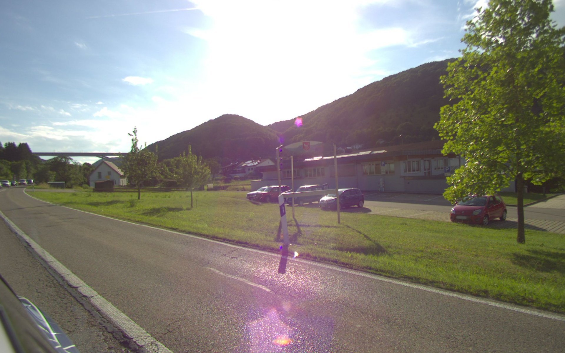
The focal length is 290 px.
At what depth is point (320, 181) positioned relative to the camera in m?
46.4

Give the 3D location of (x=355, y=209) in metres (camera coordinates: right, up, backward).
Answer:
(6.32, -2.70, -23.88)

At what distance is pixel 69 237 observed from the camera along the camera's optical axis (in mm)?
7812

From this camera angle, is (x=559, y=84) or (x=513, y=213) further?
(x=513, y=213)

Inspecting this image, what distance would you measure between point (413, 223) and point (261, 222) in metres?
8.48

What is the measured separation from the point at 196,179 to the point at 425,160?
30496 millimetres

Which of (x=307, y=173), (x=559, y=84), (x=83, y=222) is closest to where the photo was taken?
(x=559, y=84)

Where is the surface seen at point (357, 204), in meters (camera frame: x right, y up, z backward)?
(6.62, -2.38, -24.38)

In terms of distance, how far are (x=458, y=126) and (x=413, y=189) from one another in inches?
1036

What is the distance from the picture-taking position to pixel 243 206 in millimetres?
28091

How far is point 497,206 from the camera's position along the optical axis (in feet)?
51.2

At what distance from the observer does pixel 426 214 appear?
19.9 m

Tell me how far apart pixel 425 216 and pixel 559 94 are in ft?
38.9

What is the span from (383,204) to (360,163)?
1364 centimetres

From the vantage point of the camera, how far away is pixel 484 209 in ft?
48.7

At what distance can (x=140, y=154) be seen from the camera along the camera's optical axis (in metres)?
29.5

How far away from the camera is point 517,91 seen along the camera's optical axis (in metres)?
7.47

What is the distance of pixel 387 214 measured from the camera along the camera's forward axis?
20.5 meters

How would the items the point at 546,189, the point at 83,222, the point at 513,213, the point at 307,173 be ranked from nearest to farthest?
the point at 83,222, the point at 513,213, the point at 546,189, the point at 307,173

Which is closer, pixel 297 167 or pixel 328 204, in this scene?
pixel 328 204

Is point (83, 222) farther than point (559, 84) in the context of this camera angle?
Yes

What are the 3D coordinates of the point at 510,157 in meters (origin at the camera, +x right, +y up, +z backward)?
(7.66, 0.56, -9.69)

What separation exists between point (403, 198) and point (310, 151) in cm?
2167
